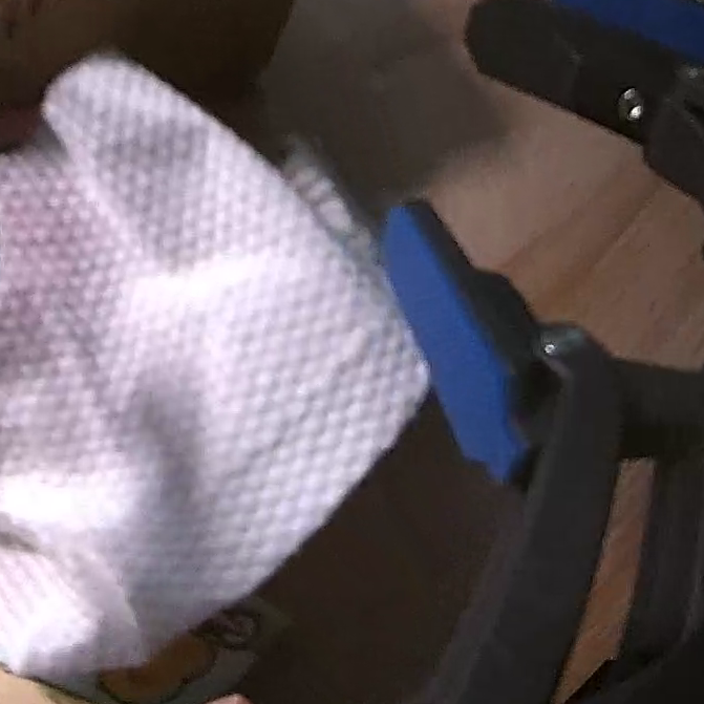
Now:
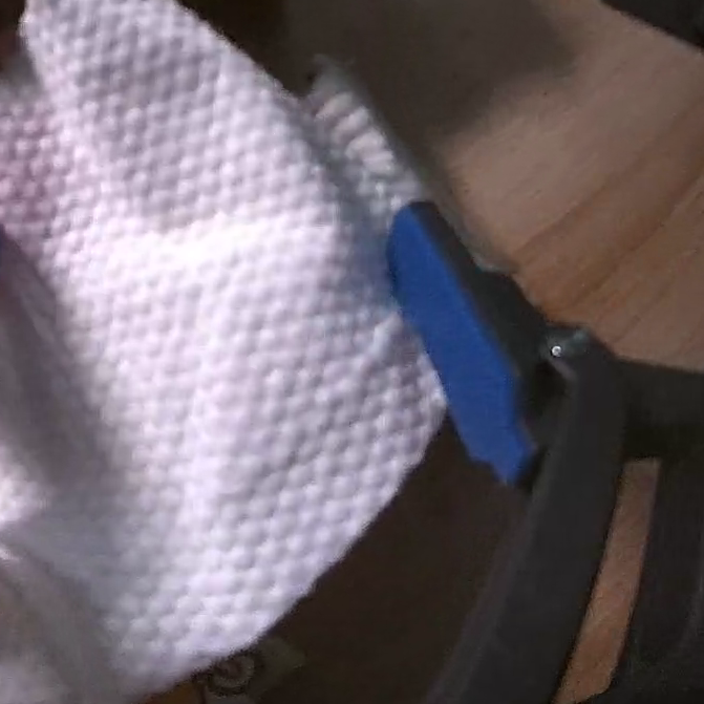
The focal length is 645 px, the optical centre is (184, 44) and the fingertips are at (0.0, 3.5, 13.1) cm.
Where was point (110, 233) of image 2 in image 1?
[131, 274]
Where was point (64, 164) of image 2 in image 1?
[89, 217]
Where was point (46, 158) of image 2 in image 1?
[74, 212]
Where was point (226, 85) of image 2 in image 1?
[213, 150]
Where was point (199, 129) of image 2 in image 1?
[195, 187]
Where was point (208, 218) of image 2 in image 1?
[208, 257]
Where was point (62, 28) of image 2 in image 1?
[80, 115]
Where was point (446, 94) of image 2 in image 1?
[399, 165]
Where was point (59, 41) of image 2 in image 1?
[78, 126]
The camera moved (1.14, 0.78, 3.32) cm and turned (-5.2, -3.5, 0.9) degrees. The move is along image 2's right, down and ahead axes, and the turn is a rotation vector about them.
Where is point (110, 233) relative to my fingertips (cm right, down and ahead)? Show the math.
Same point in image 1: (131, 274)
Lens distortion: small
With the camera's turn undone = (131, 274) rotated by (5.2, 3.5, -0.9) degrees = (175, 210)
Shift in x = 175 − 110 = 65 px
Pixels from centre = 175 − 184 = -9 px
Depth = (focal length × move right − pixels from centre × move ahead) / shift = (645 × 1.14 − (-9) × 3.32) / 65 = (735.3 − (-29.88)) / 65 = 765.18 / 65 = 11.8 cm
Right of the camera = (x − centre x) × depth / focal length = (110 − 184) × 11.8 / 645 = -1.4 cm
Down from the camera = (y − centre y) × depth / focal length = (233 − 44) × 11.8 / 645 = 3.5 cm
From the fingertips = (right, down, depth) − fingertips = (-1.4, 3.5, 11.8) − (0.0, 3.5, 13.1) = (-1.4, 0.0, -1.3) cm
Between the fingers? yes
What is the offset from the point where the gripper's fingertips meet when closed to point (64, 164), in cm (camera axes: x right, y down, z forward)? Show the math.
Same point in image 1: (89, 217)
Lens distortion: small
With the camera's turn undone = (89, 217) rotated by (5.2, 3.5, -0.9) degrees = (133, 156)
Shift in x = 133 − 64 = 69 px
Pixels from centre = 133 − 184 = -51 px
Depth = (focal length × move right − pixels from centre × move ahead) / shift = (645 × 1.14 − (-51) × 3.32) / 69 = (735.3 − (-169.32)) / 69 = 904.62 / 69 = 13.1 cm
Right of the camera = (x − centre x) × depth / focal length = (64 − 184) × 13.1 / 645 = -2.4 cm
Down from the camera = (y − centre y) × depth / focal length = (164 − 44) × 13.1 / 645 = 2.4 cm
From the fingertips = (right, down, depth) − fingertips = (-2.4, 2.4, 13.1) − (0.0, 3.5, 13.1) = (-2.4, -1.1, 0.0) cm
Between the fingers? maybe
